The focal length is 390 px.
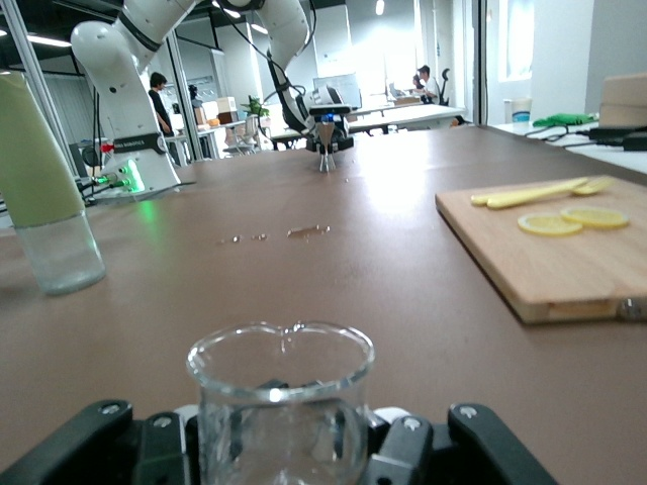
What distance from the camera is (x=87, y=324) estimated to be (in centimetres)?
36.5

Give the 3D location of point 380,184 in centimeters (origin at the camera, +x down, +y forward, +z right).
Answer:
(-11.7, 76.3, 10.6)

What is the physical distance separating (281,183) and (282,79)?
0.305m

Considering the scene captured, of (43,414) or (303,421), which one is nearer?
(303,421)

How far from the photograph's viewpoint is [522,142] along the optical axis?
100.0cm

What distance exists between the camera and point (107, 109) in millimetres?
925

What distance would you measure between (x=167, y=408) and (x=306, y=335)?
137mm

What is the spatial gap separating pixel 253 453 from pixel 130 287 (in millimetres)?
386

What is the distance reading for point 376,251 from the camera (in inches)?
17.51

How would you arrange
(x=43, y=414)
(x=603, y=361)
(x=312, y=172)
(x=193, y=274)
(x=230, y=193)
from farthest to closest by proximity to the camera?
(x=312, y=172) → (x=230, y=193) → (x=193, y=274) → (x=43, y=414) → (x=603, y=361)

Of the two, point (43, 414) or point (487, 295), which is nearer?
point (43, 414)

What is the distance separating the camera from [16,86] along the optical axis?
397mm

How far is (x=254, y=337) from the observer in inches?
6.29

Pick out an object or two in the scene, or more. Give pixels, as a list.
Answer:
- beaker (278, 434)

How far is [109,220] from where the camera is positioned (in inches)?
31.13

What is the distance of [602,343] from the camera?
0.804 ft

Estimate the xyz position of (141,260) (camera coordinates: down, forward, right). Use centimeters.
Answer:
(2.2, 52.6, -24.9)

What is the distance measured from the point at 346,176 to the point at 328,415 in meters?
0.809
